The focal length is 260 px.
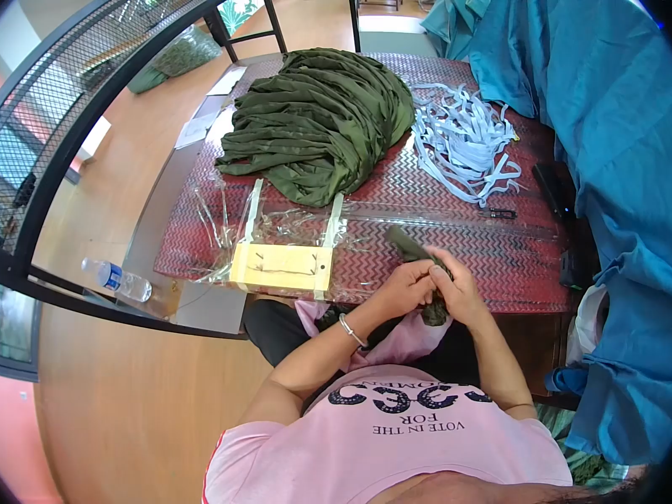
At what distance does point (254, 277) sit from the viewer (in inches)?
18.98

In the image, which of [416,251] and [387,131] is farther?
[387,131]

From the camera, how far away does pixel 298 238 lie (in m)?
0.517

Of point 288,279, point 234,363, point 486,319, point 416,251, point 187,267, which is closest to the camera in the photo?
point 486,319

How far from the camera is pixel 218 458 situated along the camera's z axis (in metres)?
0.184

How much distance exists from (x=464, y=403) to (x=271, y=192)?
546mm

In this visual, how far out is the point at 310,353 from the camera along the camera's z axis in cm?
36.7

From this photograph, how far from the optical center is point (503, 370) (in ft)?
1.025

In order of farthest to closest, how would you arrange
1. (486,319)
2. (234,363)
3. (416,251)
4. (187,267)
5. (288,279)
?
(234,363) > (187,267) > (288,279) > (416,251) > (486,319)

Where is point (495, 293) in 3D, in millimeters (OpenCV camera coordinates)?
(309, 82, 429)

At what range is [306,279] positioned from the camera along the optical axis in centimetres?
46.9

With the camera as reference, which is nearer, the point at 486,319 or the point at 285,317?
the point at 486,319

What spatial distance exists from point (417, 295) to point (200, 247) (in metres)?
0.475

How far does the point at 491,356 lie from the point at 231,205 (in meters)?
0.609

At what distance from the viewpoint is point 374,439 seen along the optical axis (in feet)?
0.721

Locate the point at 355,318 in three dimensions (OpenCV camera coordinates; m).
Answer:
(0.029, 0.097, 0.369)

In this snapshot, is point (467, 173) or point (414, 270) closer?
point (414, 270)

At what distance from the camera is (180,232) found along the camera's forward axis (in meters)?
0.567

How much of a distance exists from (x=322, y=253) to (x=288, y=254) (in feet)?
0.214

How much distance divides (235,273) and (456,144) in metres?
0.561

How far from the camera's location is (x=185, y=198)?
0.602m

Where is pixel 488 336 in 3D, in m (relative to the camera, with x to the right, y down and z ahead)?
(0.230, 0.127, 0.326)

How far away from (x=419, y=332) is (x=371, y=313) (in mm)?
219
